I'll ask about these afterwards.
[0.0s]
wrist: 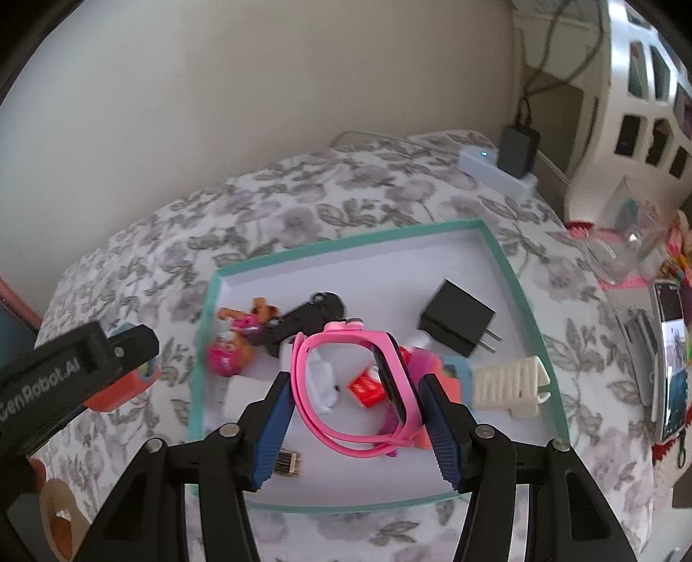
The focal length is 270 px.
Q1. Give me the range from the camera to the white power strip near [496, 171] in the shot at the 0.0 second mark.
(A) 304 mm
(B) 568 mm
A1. A

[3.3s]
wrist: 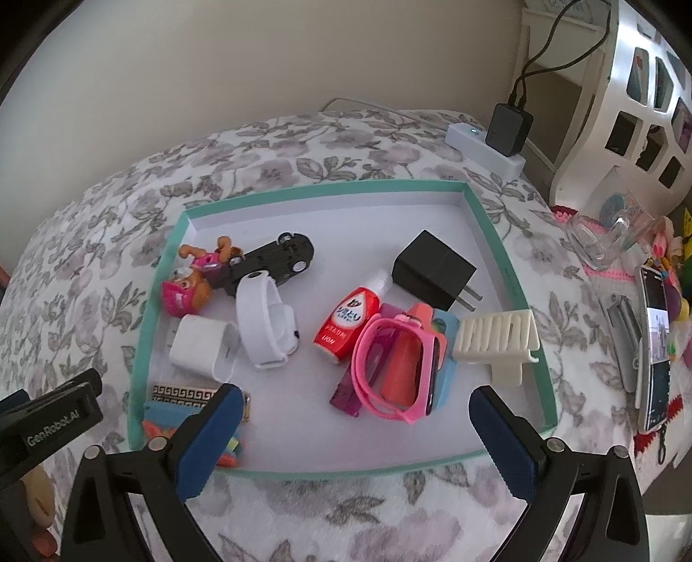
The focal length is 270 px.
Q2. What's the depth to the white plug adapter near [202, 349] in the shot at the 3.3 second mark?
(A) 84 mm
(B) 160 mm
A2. B

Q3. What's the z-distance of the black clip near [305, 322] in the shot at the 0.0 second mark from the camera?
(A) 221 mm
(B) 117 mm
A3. A

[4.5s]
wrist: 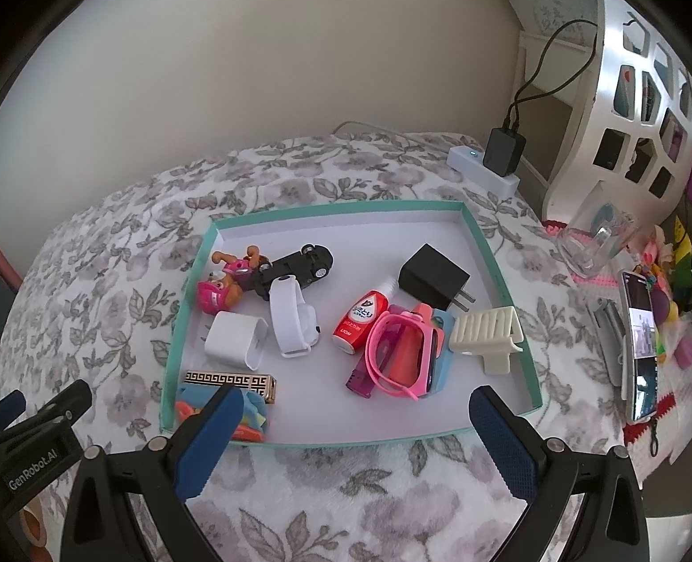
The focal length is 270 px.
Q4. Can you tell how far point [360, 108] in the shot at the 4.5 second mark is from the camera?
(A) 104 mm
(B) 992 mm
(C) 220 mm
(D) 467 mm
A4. D

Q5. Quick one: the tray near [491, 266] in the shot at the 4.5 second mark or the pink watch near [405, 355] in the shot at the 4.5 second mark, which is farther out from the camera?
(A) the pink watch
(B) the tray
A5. B

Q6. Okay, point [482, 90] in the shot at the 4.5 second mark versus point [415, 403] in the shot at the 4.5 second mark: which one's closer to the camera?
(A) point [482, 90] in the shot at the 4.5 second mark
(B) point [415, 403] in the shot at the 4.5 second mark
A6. B

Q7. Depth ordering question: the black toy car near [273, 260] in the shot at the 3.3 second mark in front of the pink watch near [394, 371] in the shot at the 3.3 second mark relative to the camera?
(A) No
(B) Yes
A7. A

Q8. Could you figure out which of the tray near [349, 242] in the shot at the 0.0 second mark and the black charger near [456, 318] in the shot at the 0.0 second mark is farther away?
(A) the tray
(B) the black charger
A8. A

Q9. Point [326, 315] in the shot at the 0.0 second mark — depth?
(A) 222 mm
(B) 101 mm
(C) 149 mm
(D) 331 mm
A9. A

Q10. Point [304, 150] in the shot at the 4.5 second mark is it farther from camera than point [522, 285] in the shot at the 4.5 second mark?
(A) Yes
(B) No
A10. A

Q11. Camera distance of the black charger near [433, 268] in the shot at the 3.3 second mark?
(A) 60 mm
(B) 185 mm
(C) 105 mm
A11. B

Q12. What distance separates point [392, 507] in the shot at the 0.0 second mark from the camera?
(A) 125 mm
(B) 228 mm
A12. A

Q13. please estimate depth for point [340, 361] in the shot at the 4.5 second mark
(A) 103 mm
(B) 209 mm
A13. B

